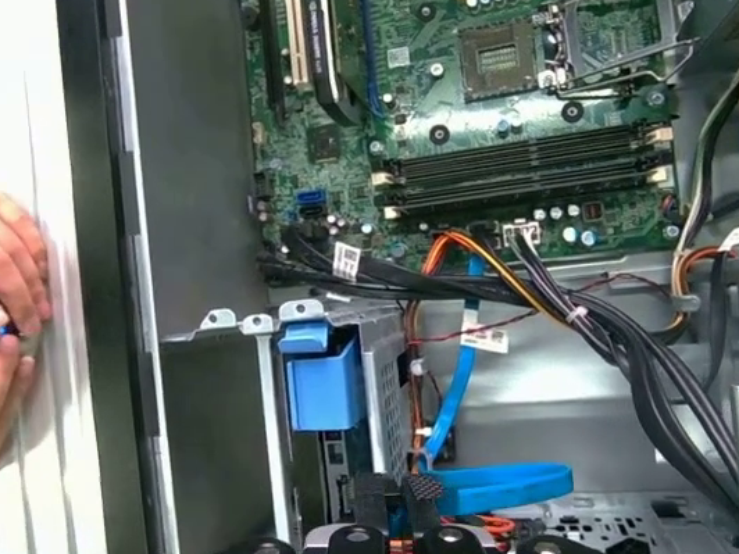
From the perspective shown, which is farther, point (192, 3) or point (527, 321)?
point (527, 321)

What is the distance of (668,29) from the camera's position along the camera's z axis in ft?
0.923

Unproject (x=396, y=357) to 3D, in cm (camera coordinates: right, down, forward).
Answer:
(1.3, 3.7, 25.6)

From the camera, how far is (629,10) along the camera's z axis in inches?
11.94

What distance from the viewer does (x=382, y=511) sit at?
134mm

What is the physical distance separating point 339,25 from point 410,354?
6.61 inches

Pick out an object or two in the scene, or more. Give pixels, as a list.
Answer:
- flat blue wire [507, 485]

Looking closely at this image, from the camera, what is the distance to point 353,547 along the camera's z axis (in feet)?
0.350

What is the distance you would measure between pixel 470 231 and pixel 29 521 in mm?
411

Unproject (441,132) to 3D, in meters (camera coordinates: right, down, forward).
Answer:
(0.042, -0.085, 0.329)

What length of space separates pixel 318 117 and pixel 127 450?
0.753 feet

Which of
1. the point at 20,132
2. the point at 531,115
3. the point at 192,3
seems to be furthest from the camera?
the point at 20,132

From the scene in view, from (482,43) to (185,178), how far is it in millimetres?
188

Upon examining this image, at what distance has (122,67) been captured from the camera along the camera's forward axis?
209 mm

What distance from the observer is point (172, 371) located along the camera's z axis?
0.780 feet

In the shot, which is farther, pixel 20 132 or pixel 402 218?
pixel 20 132

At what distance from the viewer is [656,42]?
29.9cm

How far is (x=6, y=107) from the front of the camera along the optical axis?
1.415 ft
